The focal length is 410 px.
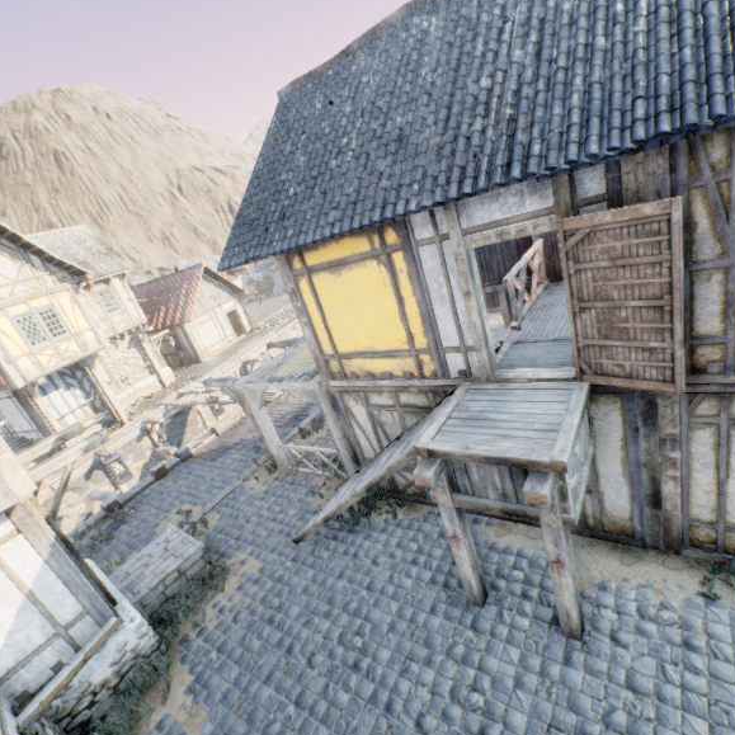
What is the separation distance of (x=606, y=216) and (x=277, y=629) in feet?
26.2

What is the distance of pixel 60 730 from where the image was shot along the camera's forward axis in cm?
602

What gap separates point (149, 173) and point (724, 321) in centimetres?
9598

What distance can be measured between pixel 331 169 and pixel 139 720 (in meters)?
9.42

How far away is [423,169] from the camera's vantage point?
18.0ft

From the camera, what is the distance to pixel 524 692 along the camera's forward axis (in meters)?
5.14

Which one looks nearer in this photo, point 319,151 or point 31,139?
point 319,151

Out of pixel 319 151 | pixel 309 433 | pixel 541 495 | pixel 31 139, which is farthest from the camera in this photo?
pixel 31 139

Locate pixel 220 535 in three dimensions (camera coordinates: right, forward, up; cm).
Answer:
(-367, 1000, -419)

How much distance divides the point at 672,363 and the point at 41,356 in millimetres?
20677

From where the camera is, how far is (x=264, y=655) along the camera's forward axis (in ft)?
21.9

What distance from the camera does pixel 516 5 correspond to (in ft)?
18.8

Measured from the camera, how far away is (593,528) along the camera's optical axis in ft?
22.3

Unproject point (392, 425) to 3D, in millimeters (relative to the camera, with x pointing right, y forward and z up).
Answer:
(515, 8219, -1196)

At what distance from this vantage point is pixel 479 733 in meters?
4.90

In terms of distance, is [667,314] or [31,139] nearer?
[667,314]

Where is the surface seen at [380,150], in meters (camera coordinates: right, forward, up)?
(0.19, 6.15, 3.23)

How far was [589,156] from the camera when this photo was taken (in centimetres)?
407

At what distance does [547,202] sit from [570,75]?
4.27 feet

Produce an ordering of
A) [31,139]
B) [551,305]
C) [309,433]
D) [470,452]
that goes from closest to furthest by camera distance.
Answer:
[470,452] → [551,305] → [309,433] → [31,139]

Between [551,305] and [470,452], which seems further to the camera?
[551,305]

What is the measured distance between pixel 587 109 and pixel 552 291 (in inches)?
236

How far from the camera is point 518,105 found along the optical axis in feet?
16.0
